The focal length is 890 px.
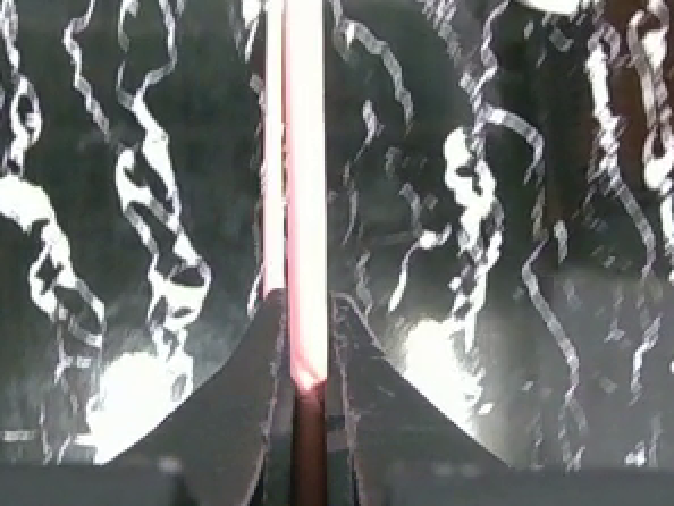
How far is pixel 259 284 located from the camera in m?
0.399

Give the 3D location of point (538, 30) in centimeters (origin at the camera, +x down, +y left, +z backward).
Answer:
(-12.3, -11.2, -48.4)

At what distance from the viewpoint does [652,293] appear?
48.7 centimetres

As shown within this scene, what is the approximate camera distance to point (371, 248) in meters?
0.423

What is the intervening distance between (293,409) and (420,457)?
0.020 metres

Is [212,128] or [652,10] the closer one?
[212,128]

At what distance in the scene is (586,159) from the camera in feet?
1.586

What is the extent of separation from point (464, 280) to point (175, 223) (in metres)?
0.146

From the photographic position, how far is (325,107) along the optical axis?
1.398 ft

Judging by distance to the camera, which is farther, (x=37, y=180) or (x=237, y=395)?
(x=37, y=180)

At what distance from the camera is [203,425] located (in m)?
0.090

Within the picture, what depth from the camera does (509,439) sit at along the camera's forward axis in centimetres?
43.8

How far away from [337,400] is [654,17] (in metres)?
0.488

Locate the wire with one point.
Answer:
(300,60)

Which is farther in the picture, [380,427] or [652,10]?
[652,10]

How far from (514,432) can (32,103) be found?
0.272 metres

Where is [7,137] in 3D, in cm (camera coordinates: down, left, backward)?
(-4.8, 13.7, -36.5)

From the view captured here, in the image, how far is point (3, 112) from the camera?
0.365m
